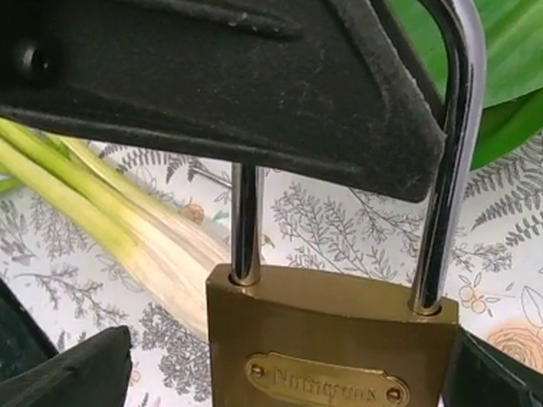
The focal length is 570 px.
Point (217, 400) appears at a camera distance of 14.1 centimetres.
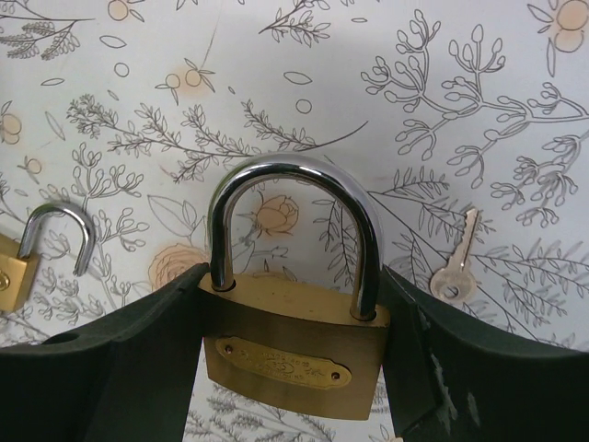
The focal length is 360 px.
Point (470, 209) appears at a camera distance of 15.0 centimetres.
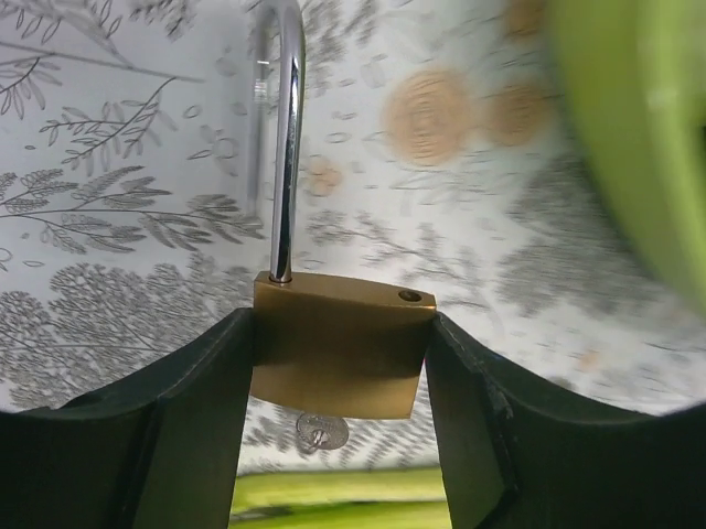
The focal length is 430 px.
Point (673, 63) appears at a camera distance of 11.0 centimetres.
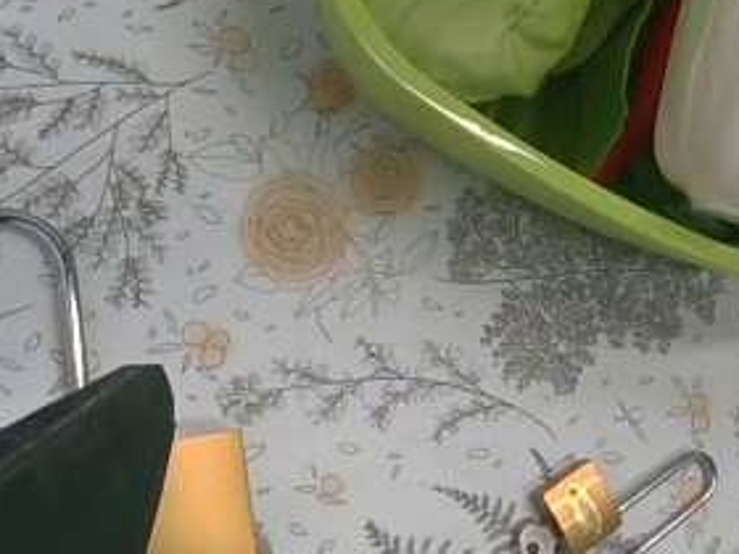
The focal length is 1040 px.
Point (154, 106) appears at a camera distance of 36.9 centimetres.
